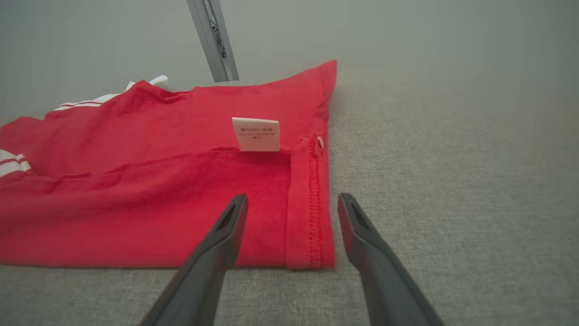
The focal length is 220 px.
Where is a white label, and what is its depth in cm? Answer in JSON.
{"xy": [256, 134], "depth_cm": 13.0}
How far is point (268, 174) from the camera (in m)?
0.145
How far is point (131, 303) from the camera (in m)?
0.111
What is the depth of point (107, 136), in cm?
22.1
